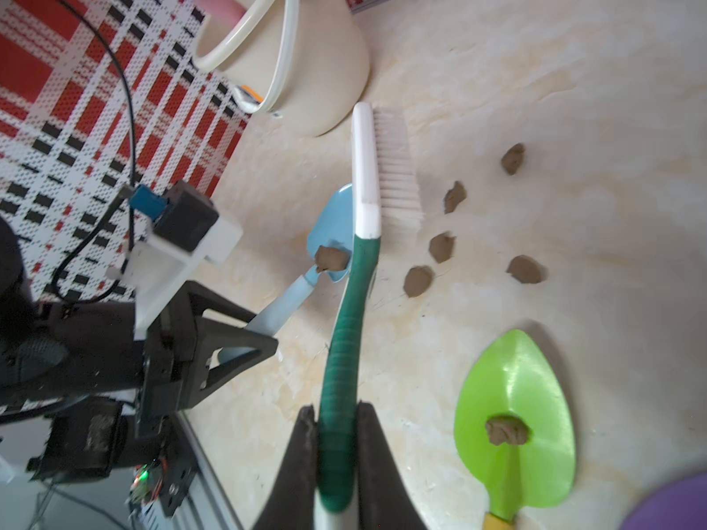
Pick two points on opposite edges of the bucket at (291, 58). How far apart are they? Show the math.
Actual size ≈ 23.2 cm
Edges: (198, 68), (368, 68)
Apparent size = 368 - 198 = 170 px
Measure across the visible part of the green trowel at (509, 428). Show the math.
Actual size ≈ 7.8 cm
Edges: (457, 447), (568, 409)
Apparent size = sqrt((568 - 457)^2 + (447 - 409)^2) = 117 px
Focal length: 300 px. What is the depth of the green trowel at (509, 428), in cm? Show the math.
Depth = focal length * actual size / apparent size = 300 * 7.8 / 117 = 20.0 cm
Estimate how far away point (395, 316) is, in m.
0.293
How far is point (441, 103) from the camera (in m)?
0.351
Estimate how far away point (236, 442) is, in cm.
36.7
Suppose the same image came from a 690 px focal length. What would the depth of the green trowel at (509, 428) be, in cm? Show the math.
Depth = focal length * actual size / apparent size = 690 * 7.8 / 117 = 46.0 cm
